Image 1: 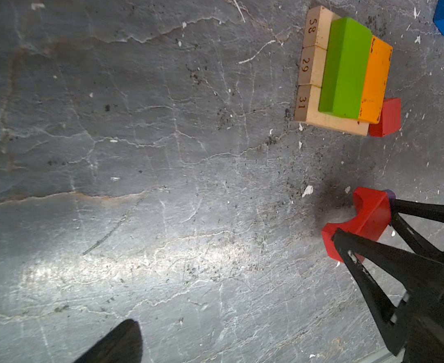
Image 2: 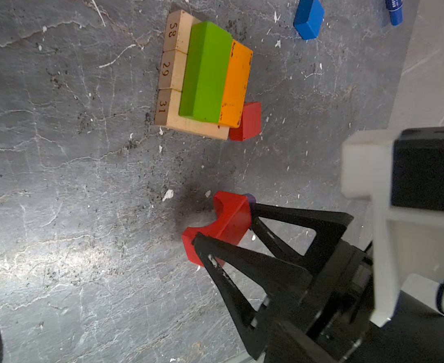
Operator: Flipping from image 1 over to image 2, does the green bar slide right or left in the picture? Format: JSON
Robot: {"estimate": "left"}
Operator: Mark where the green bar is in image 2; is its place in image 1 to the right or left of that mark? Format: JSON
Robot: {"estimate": "right"}
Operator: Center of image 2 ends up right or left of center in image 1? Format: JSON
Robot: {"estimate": "right"}
